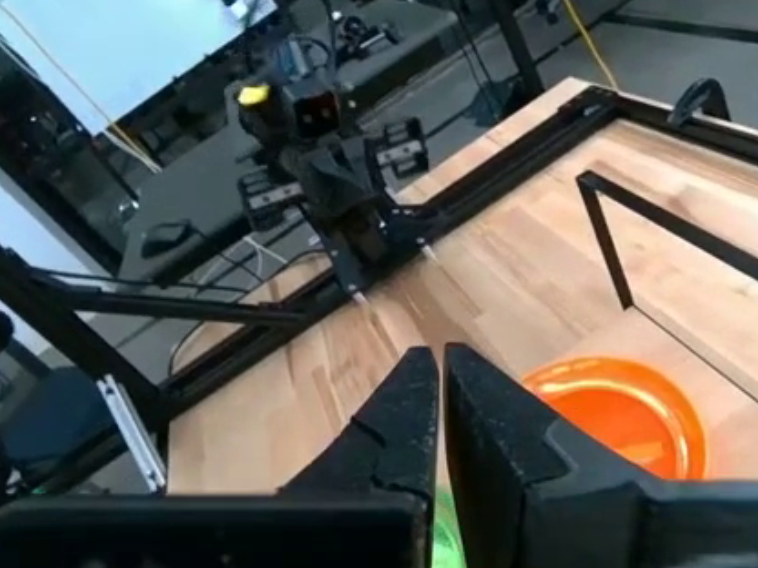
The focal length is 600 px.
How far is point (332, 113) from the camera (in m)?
0.56
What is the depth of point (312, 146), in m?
0.55
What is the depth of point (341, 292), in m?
0.79
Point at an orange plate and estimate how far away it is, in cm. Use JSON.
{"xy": [625, 405], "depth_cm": 41.6}
